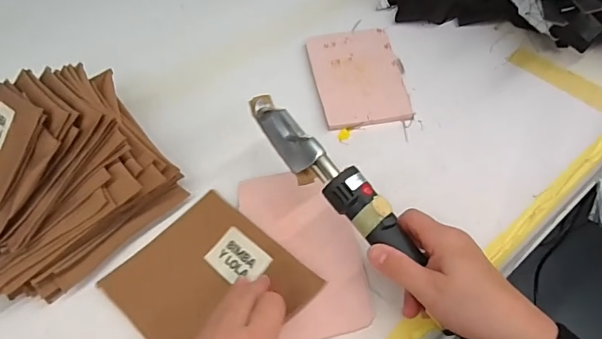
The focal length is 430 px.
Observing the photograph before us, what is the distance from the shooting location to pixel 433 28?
24.43 inches

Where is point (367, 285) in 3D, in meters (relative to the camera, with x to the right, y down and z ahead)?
(0.061, 0.106, 0.397)

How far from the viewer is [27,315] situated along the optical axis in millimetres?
418

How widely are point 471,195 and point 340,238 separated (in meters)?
0.150

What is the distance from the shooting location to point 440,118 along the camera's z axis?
509 millimetres

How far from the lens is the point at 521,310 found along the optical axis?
30.6cm

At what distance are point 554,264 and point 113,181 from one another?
1235mm

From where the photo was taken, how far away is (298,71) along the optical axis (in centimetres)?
59.3

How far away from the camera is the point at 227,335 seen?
0.311 meters

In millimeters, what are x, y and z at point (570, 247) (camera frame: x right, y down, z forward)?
(783, 227, 1205)

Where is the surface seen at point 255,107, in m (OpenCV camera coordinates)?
(-0.044, -0.062, 0.430)

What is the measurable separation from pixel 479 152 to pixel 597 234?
0.961 m

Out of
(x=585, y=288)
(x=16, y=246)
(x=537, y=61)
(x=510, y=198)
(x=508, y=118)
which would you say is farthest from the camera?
(x=585, y=288)

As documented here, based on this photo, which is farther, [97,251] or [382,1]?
[382,1]

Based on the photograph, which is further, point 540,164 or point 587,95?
point 587,95

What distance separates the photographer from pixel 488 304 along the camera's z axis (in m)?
0.308

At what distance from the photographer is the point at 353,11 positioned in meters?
0.658

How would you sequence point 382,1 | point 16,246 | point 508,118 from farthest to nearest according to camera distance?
point 382,1 → point 508,118 → point 16,246

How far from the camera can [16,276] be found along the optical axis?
1.297 feet

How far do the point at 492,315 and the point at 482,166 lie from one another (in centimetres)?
20.4

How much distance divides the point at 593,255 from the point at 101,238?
4.202 feet

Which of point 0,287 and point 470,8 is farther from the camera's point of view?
point 470,8

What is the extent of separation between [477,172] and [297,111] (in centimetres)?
22.5
